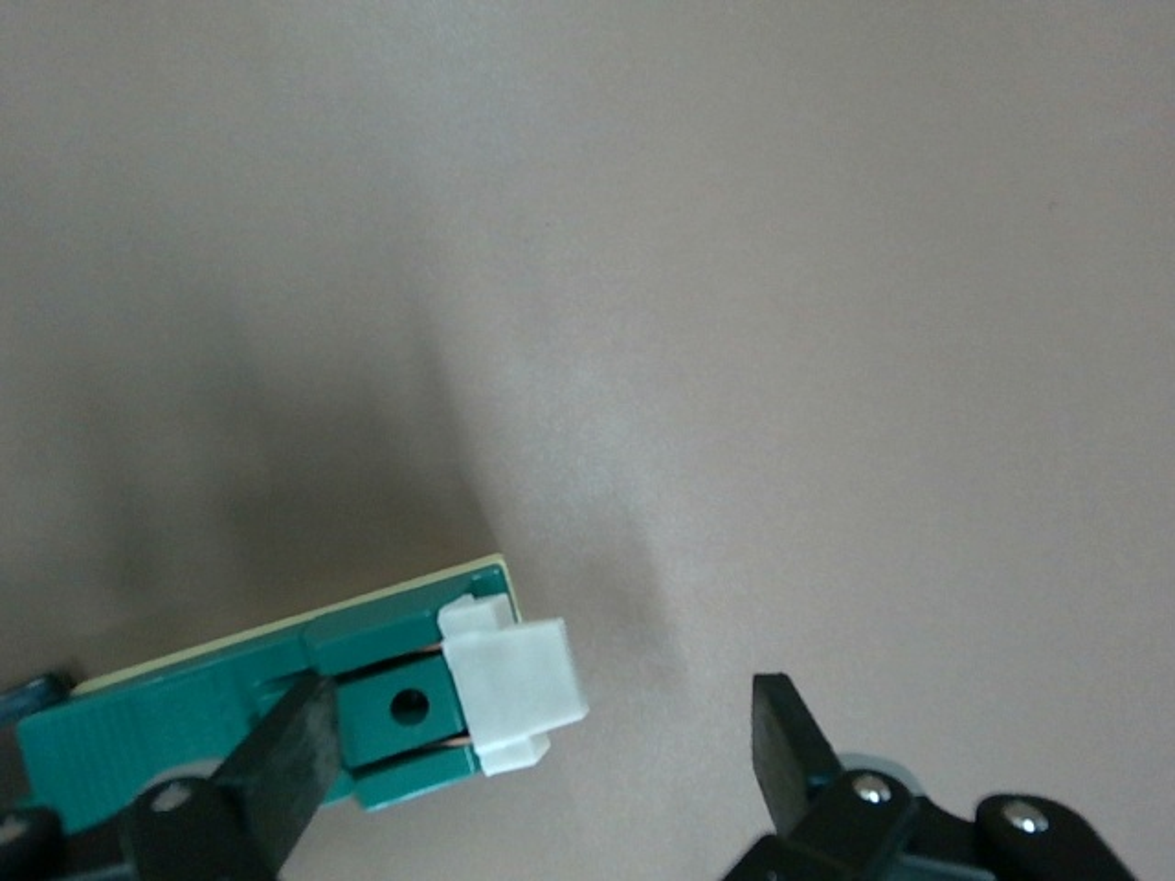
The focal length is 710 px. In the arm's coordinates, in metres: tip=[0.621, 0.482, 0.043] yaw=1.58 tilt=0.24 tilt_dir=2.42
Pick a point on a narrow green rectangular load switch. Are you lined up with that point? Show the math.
Narrow green rectangular load switch: at (177, 711)
Where the gripper would land: (545, 701)
Offset right in the image ~ -0.088 m
Offset up in the image ~ -0.003 m
Image right, in the arm's axes = (cos(yaw), sin(yaw)) = (cos(1.58), sin(1.58)) = (-0.009, 1.000)
Image up, in the arm's axes = (-sin(yaw), cos(yaw)) = (-1.000, -0.009)
Move = offset right * image right + offset up * image up = -0.088 * (-0.009, 1.000) + (-0.003) * (-1.000, -0.009) = (0.004, -0.088) m
New position = tip + move = (0.621, 0.482) + (0.004, -0.088) = (0.625, 0.394) m
Distance to move = sqrt(0.004**2 + (-0.088)**2) = 0.088 m
Lined up (within 0.02 m)? 0.088 >= 0.02, so no
